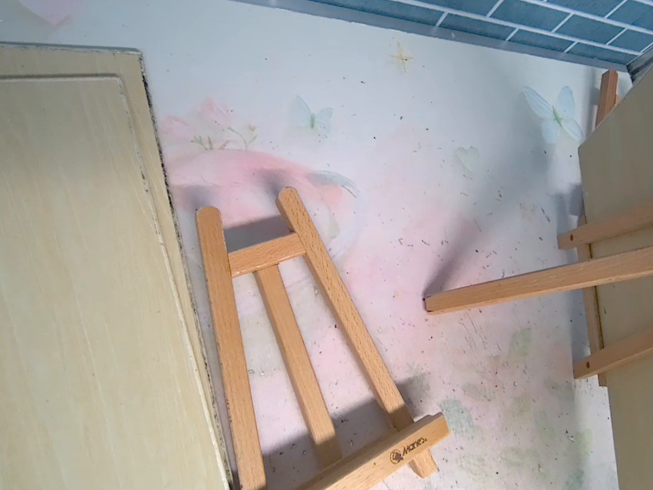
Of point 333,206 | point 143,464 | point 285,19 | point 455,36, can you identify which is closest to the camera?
point 143,464

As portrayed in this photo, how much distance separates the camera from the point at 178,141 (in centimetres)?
38.4

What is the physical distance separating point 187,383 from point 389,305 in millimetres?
193

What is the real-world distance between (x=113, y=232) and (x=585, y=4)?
24.79 inches

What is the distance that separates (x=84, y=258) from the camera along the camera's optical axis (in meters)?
0.327

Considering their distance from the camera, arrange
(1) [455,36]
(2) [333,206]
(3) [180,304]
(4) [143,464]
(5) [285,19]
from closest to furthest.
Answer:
(4) [143,464], (3) [180,304], (2) [333,206], (5) [285,19], (1) [455,36]

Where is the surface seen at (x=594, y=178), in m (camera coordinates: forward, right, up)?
(0.349, 0.253, 0.058)

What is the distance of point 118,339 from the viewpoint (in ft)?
1.042

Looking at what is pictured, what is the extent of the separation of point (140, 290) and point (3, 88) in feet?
0.559

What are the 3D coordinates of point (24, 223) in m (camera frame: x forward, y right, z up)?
(0.323, -0.212, 0.012)

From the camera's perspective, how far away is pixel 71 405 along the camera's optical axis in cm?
29.9

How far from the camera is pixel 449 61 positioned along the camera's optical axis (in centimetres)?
51.0

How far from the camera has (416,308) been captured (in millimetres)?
409

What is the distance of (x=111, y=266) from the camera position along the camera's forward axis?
1.083 ft

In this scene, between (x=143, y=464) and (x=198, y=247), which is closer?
(x=143, y=464)

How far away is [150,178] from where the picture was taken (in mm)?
359

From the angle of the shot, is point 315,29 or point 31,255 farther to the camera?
point 315,29

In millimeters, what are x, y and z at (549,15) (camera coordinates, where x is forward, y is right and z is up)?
(543, 314, 298)

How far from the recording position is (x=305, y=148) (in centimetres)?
42.0

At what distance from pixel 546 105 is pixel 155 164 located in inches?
20.14

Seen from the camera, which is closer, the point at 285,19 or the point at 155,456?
the point at 155,456

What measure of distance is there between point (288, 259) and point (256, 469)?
0.168m

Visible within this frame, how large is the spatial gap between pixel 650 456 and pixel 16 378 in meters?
0.481
